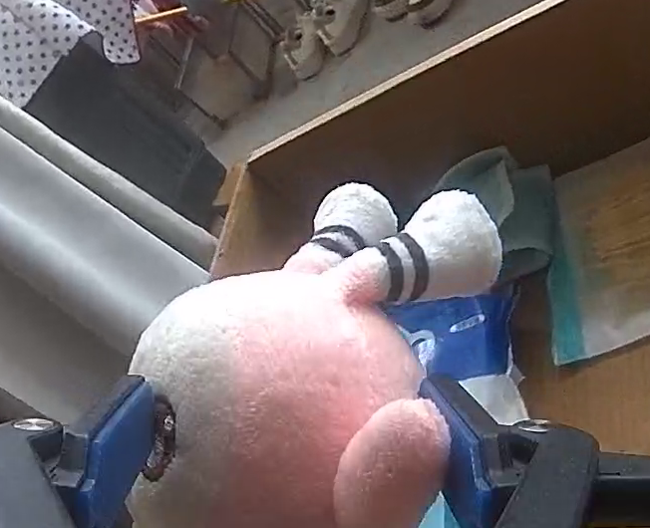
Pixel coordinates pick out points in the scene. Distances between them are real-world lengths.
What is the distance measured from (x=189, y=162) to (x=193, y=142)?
0.061 meters

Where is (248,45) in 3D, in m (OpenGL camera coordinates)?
(-0.214, 0.618, -2.045)

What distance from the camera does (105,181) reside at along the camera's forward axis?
4.240 feet

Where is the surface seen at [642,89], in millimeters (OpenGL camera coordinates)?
(163, 87, -350)

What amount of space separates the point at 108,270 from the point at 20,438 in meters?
1.179

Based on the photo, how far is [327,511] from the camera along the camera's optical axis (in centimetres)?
13.6

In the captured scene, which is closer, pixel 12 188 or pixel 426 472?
pixel 426 472

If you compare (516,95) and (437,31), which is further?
(437,31)

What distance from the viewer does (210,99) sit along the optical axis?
2031 millimetres

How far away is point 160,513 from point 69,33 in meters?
1.419

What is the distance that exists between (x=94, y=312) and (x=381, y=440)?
3.707 ft

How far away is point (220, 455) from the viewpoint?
5.39 inches

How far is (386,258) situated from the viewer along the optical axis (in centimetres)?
16.9

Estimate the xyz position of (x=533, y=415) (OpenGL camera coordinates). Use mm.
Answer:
(100, -74, -345)

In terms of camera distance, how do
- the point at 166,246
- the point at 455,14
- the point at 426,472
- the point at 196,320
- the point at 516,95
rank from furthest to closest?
the point at 455,14 → the point at 166,246 → the point at 516,95 → the point at 196,320 → the point at 426,472

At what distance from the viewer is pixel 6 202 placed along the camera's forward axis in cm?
114.1

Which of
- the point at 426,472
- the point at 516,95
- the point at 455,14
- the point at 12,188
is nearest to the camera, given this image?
the point at 426,472

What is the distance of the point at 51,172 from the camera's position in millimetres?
1201

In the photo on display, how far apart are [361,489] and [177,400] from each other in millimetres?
39

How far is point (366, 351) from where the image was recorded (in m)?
0.149

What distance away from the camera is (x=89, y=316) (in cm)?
119.5

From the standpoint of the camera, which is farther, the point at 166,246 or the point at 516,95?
the point at 166,246

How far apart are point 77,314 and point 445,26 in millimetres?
961
